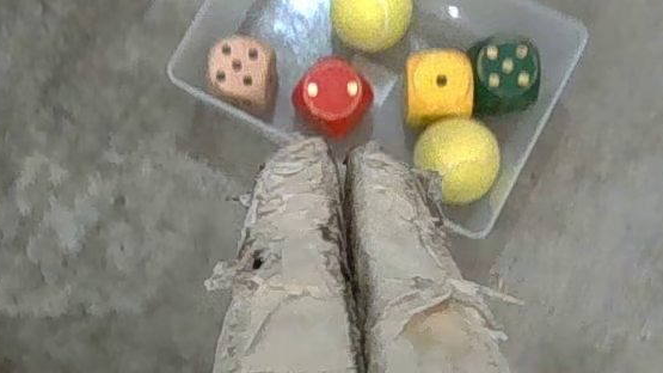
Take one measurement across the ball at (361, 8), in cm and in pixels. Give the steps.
Actual span ≈ 6.3 cm
Edges: (331, 8), (412, 8)
Span in pixels = 412 − 331 = 81 px
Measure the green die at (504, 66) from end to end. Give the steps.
Actual span ≈ 5.6 cm
Edges: (501, 37), (509, 111)
Span in pixels = √((509 − 501)² + (111 − 37)²) = 74 px
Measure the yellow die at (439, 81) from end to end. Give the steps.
Actual span ≈ 5.2 cm
Edges: (439, 49), (439, 117)
Span in pixels = 117 − 49 = 68 px
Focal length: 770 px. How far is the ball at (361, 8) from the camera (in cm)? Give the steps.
Depth = focal length × actual span ÷ span in pixels = 770 × 6.3 ÷ 81 = 59.9 cm
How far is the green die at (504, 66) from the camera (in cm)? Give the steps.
Depth = focal length × actual span ÷ span in pixels = 770 × 5.6 ÷ 74 = 58.3 cm
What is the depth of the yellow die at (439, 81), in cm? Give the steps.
Depth = focal length × actual span ÷ span in pixels = 770 × 5.2 ÷ 68 = 58.9 cm
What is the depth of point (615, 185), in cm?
61.5
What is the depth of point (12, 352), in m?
0.627
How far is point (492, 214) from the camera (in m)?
0.584
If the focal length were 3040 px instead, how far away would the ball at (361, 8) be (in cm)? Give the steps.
Depth = focal length × actual span ÷ span in pixels = 3040 × 6.3 ÷ 81 = 236.4 cm
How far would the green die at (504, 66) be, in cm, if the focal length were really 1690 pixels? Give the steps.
Depth = focal length × actual span ÷ span in pixels = 1690 × 5.6 ÷ 74 = 127.9 cm
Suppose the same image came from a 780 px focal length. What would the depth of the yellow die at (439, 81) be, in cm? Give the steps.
Depth = focal length × actual span ÷ span in pixels = 780 × 5.2 ÷ 68 = 59.6 cm
